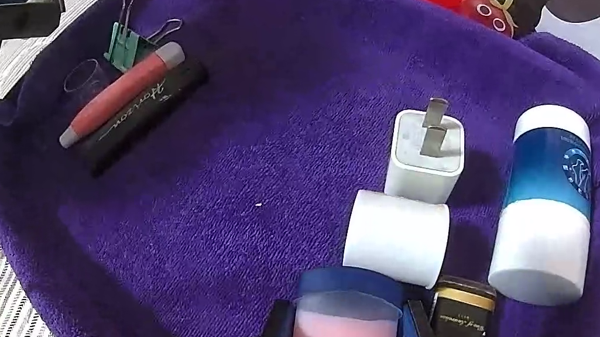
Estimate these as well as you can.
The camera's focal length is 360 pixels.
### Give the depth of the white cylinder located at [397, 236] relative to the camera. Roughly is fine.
Approx. 11 centimeters.

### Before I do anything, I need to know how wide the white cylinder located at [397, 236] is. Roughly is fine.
Approx. 3 centimeters.

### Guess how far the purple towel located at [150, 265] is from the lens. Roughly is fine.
Approx. 13 centimeters.

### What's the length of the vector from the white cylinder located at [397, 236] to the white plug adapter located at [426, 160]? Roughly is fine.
Approx. 3 centimeters.

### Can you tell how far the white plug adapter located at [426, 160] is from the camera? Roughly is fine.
Approx. 12 centimeters.

